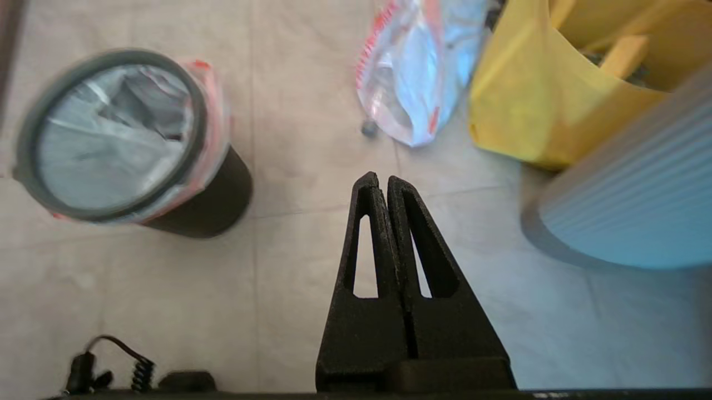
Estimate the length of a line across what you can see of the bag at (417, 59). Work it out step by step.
Physical size ~ 20.7 cm
Opposite edges: (368, 39), (468, 81)
Apparent size = sqrt((468 - 368)**2 + (81 - 39)**2) = 108 px
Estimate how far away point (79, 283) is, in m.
0.707
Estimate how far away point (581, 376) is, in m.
0.589
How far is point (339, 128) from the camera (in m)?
0.757
